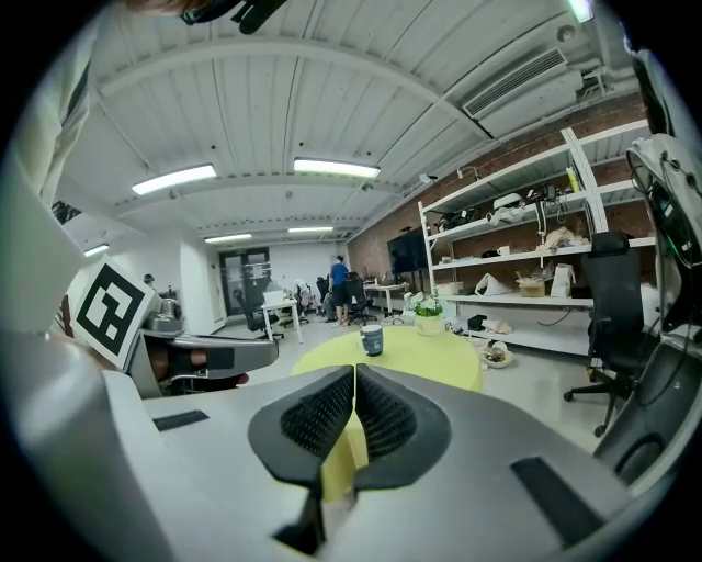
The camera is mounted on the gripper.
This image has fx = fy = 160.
Question: what is distance between the spot at (264, 218) and the spot at (412, 218)
(Unit: metres) Round it. Answer in a sentence.
Answer: The distance of the spot at (264, 218) from the spot at (412, 218) is about 4.0 m.

Question: camera to the spot at (242, 160) distance pls
(Unit: metres) Round it. Answer in a sentence.
Answer: The spot at (242, 160) is at a depth of 2.0 m.

Question: Guess how far the spot at (468, 159) is from the lens. (Unit: metres) Round it. Answer in a sentence.
Answer: The z-distance from the camera to the spot at (468, 159) is 2.0 m.

Question: whats closer to the camera the spot at (412, 218) or the spot at (257, 327)
Answer in a sentence.
Answer: Comparing how far the spot at (412, 218) and the spot at (257, 327) are from the camera, the nearer is the spot at (257, 327).

